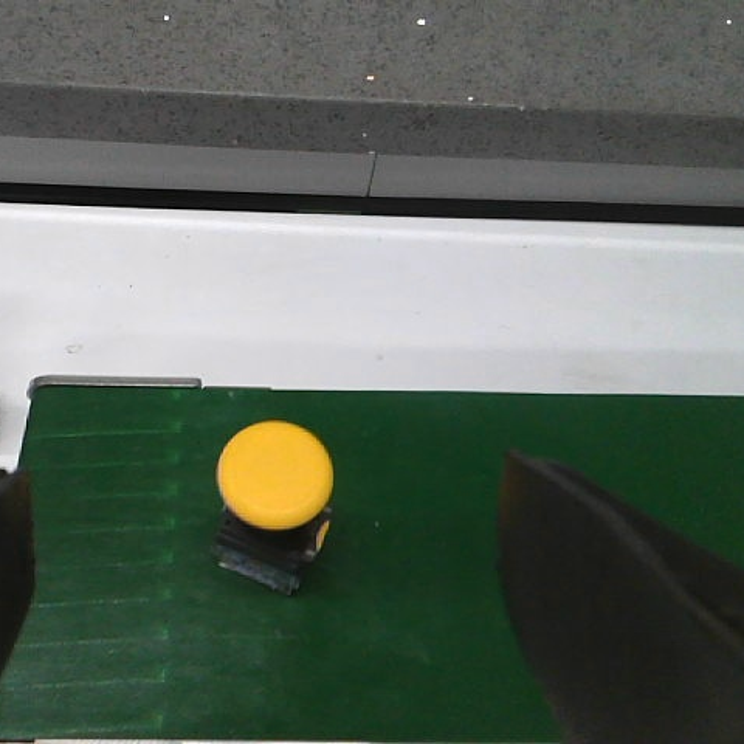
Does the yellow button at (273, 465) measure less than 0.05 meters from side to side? Yes.
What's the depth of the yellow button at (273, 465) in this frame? About 266 millimeters.
